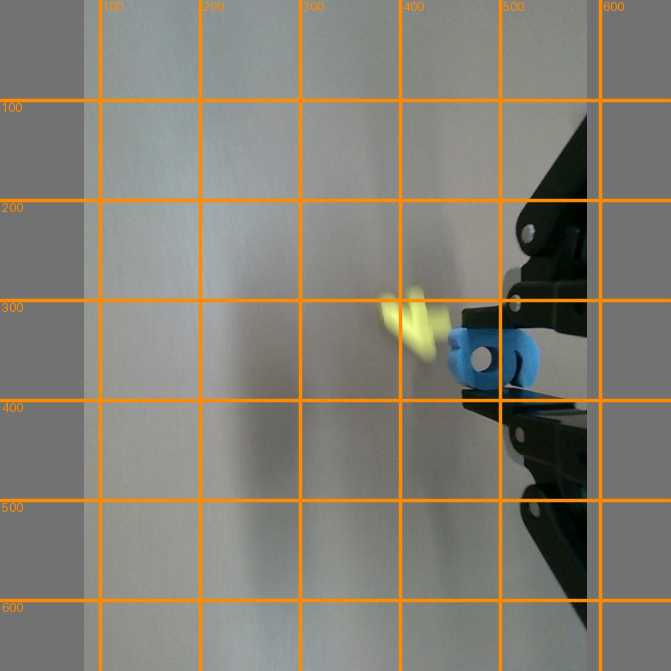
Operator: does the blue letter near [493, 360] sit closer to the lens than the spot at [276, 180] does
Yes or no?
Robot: yes
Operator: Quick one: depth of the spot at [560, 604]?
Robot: Approximately 227 mm.
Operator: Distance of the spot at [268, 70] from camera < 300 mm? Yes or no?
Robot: yes
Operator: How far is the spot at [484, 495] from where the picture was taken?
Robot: The depth is 215 mm.
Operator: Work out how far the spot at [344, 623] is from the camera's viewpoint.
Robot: It's 198 mm away.
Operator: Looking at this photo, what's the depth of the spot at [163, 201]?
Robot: Roughly 178 mm.
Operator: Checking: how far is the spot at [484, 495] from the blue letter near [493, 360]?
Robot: roughly 102 mm
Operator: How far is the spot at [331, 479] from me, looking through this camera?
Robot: Roughly 196 mm from the viewpoint.
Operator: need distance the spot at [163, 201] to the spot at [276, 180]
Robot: About 51 mm.
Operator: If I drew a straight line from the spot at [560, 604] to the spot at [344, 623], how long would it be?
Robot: Roughly 126 mm in a straight line.
